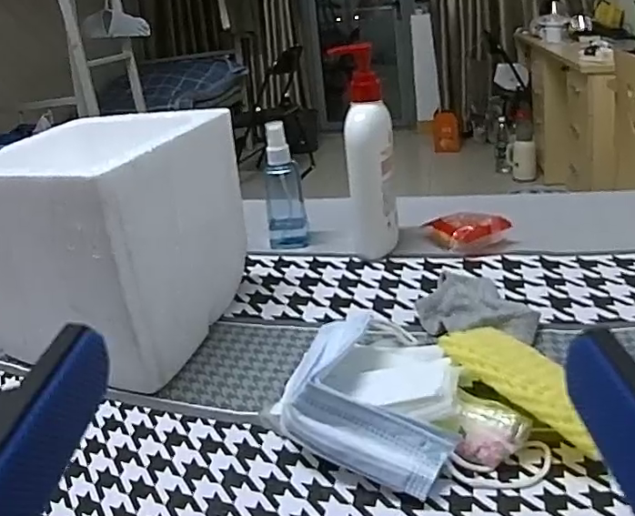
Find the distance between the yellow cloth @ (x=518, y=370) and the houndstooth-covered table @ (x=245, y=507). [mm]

166 millimeters

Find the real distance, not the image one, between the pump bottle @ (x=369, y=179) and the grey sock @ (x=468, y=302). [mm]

149 millimeters

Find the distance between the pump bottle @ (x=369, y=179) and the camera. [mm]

500 millimeters

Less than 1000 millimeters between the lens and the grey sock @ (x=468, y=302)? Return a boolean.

true

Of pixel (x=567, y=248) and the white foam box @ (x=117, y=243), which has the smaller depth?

the white foam box @ (x=117, y=243)

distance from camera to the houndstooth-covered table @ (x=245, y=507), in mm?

279 millimeters

